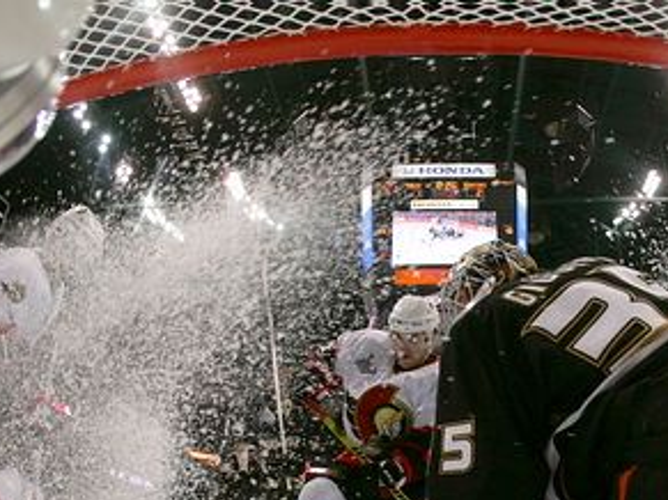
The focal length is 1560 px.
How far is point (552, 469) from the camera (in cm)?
314.6
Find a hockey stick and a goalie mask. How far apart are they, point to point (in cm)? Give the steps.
Hockey stick: at (361, 455), depth ≈ 498.6 cm
Goalie mask: at (480, 276), depth ≈ 359.9 cm
Offset in the image plane ≈ 56.6 cm
Depth offset = 498.6 - 359.9 = 138.7 cm
Straight-line distance = sqrt(offset in the image plane^2 + depth offset^2) = sqrt(56.6^2 + 138.7^2) = 149.8 cm
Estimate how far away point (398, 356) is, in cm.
493.7
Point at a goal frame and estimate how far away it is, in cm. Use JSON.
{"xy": [457, 42], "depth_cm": 304.4}
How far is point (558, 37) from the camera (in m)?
3.029
